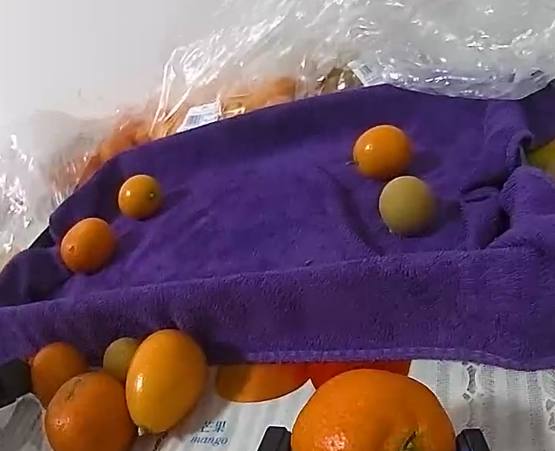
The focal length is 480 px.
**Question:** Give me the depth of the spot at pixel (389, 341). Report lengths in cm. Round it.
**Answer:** 16 cm

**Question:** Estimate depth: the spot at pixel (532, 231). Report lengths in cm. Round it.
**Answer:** 14 cm

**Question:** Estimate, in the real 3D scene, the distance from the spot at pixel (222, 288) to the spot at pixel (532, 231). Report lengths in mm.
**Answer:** 112 mm

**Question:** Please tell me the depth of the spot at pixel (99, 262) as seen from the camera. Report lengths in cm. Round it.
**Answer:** 32 cm

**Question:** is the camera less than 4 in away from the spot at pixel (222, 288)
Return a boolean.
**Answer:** false

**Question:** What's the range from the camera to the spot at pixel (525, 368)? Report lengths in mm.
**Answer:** 139 mm

